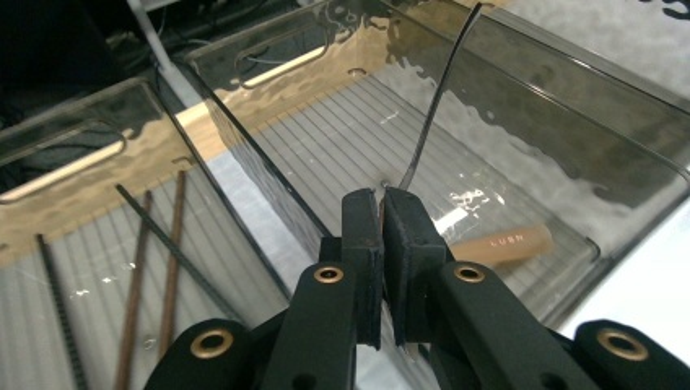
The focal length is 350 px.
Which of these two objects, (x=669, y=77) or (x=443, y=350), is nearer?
(x=443, y=350)

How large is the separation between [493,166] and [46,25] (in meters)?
1.40

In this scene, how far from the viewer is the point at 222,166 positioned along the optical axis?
0.28 m

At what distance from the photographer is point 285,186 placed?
0.559 feet

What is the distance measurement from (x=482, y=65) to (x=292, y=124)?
15.5cm

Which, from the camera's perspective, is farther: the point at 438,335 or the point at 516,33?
the point at 516,33

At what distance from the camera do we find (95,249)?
0.24 m

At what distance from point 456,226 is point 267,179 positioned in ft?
0.42

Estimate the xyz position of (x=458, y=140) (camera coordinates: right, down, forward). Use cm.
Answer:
(9.0, -4.4, 28.2)

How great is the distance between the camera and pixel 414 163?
271mm

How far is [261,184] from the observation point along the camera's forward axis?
0.791ft

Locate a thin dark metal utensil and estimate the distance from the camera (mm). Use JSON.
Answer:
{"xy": [436, 99], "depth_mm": 280}

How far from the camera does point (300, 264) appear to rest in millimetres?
228

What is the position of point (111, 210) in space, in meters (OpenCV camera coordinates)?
(-0.172, 0.011, 0.258)

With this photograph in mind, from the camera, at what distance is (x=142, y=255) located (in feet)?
0.77

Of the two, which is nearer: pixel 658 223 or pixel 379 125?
pixel 658 223

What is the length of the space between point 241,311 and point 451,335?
17.2cm

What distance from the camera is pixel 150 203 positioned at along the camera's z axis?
0.850 ft
